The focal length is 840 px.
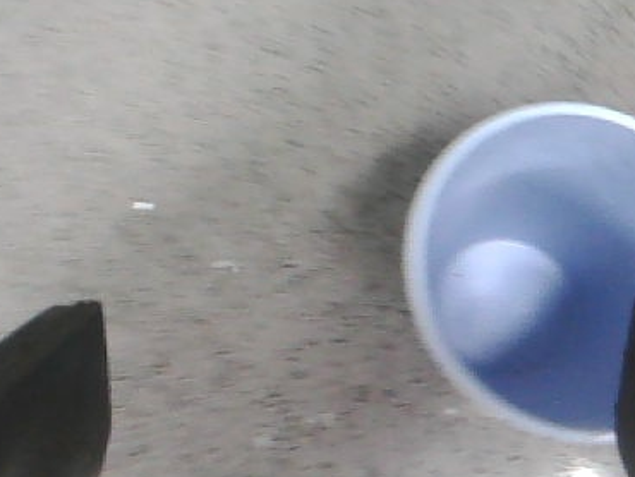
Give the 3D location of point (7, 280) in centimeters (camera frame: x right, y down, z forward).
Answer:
(-10.8, 1.4, 30.4)

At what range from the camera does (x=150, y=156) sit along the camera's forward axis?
1.013 ft

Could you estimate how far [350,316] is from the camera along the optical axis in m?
0.295

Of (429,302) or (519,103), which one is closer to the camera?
(429,302)

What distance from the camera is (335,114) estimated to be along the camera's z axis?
0.308 meters

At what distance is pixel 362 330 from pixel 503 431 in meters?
0.057

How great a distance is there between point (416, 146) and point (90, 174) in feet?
0.389

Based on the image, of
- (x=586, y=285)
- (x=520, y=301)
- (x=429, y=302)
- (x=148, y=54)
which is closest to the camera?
(x=429, y=302)

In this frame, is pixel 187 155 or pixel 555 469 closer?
pixel 555 469

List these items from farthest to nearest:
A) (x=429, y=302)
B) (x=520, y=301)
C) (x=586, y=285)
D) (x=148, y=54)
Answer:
(x=148, y=54) > (x=520, y=301) > (x=586, y=285) > (x=429, y=302)

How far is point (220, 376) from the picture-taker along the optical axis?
0.965 ft

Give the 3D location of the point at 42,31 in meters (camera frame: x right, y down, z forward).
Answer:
(-0.104, -0.078, 0.319)

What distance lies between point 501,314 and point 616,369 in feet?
0.202

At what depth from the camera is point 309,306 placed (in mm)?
297

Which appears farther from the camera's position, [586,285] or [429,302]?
[586,285]

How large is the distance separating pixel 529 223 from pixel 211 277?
0.365 feet

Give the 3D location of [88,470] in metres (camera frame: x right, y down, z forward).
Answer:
(-0.028, 0.029, 0.110)

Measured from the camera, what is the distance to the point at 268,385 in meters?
0.293

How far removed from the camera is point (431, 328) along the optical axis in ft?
0.633

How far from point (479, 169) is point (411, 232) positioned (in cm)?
4.2

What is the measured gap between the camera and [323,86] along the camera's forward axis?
310mm

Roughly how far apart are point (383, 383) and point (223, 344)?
0.185 feet

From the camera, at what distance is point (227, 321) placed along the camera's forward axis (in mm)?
297
